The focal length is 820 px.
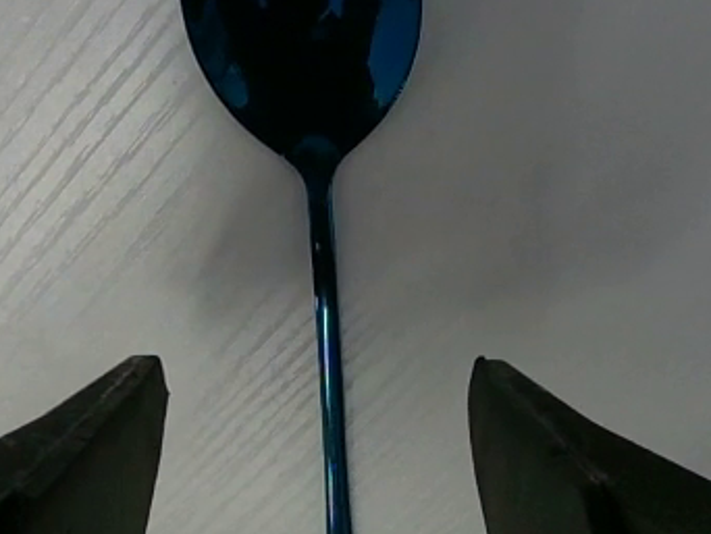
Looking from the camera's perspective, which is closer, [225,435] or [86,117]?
[86,117]

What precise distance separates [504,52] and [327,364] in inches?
2.78

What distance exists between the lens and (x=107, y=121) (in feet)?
0.50

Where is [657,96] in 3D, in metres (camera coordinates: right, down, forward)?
(0.056, -0.032, 0.154)

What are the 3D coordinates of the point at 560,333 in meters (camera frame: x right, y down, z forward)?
(0.042, 0.014, 0.171)

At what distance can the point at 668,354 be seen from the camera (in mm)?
173

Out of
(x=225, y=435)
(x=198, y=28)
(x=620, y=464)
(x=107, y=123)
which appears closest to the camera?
(x=620, y=464)

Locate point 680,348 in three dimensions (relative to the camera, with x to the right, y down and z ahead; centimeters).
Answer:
(6.7, 1.7, 17.3)

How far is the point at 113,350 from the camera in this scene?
170 mm

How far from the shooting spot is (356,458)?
18.1 cm

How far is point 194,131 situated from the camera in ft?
0.50

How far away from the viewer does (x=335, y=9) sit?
130 mm

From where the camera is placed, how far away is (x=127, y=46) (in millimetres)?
147

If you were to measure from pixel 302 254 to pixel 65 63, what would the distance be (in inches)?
2.26

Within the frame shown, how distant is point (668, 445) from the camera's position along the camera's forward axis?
0.18 metres

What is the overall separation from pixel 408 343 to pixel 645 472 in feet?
0.27

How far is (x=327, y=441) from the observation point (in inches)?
6.97

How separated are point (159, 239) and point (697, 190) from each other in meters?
0.10

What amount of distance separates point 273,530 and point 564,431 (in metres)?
0.10

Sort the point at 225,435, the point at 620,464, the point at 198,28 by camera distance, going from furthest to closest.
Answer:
the point at 225,435 > the point at 198,28 > the point at 620,464

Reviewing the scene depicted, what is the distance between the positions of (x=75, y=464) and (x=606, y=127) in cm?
11.1

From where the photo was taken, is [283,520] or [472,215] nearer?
[472,215]

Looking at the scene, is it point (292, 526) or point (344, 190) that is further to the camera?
point (292, 526)
